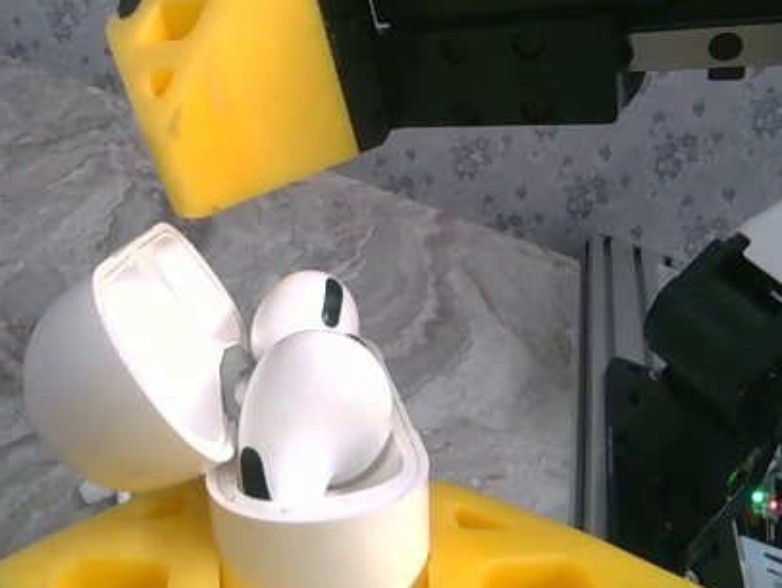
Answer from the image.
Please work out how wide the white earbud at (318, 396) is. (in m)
0.014 m
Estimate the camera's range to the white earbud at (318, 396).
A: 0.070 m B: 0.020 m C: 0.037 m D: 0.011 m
A
